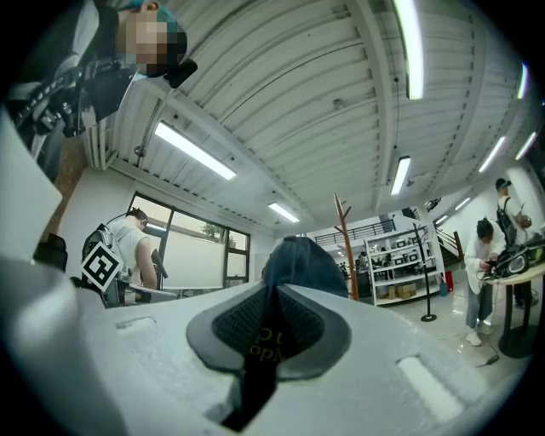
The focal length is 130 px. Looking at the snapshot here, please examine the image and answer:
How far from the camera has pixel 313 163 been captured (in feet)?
6.70

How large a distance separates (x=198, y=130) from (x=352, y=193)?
335.4 centimetres

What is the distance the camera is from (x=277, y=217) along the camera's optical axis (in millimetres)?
4097

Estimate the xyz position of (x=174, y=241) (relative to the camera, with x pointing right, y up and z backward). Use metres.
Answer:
(-2.252, -0.488, -2.483)

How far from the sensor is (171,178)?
7.087ft

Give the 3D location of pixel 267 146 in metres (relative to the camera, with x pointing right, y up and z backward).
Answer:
(-0.095, 1.083, -1.734)

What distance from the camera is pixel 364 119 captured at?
124.2cm

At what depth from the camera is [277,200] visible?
3151 millimetres

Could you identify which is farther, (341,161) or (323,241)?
(323,241)

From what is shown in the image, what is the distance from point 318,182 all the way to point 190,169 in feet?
8.22

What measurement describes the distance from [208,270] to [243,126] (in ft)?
10.73

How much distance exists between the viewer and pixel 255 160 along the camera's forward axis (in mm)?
1866

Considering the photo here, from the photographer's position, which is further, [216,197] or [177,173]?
[216,197]

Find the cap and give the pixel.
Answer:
(302, 265)

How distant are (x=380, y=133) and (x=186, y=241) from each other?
428.6 cm

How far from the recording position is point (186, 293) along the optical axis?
7.928ft

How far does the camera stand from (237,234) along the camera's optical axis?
162.29 inches

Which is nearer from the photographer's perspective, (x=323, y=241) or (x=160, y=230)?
(x=160, y=230)

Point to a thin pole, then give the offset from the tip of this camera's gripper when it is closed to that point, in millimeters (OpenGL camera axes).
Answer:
[350,260], offset (473, -194, -598)
